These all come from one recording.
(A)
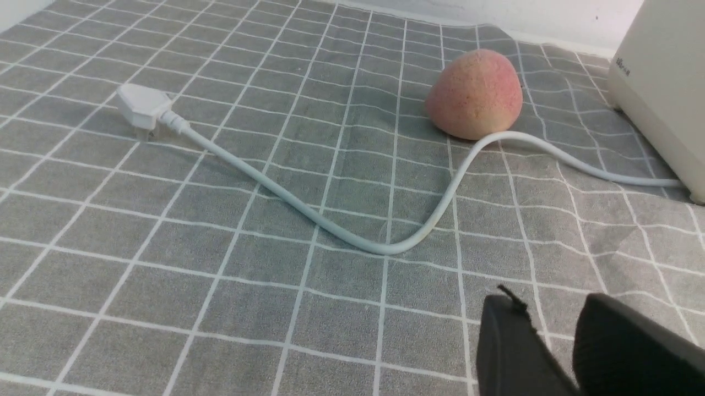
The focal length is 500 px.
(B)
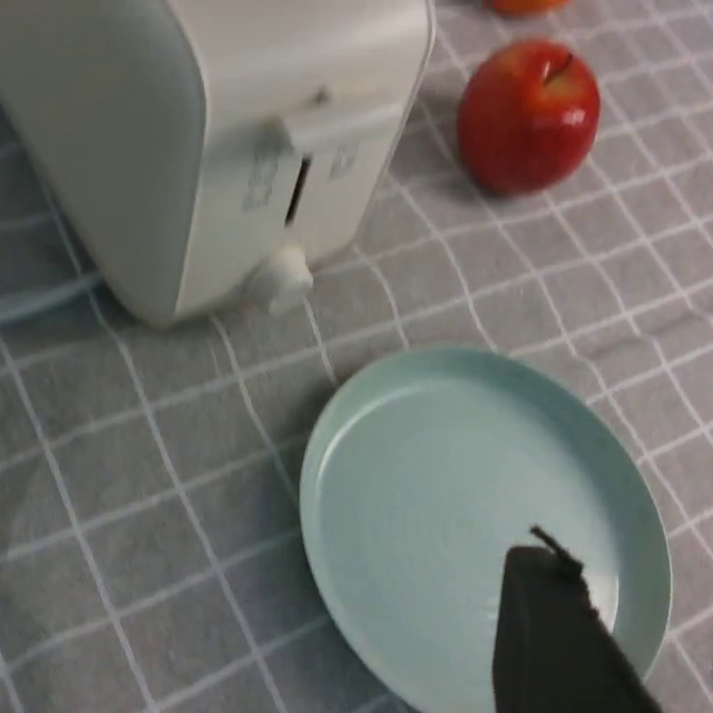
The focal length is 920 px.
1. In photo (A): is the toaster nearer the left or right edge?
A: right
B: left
A
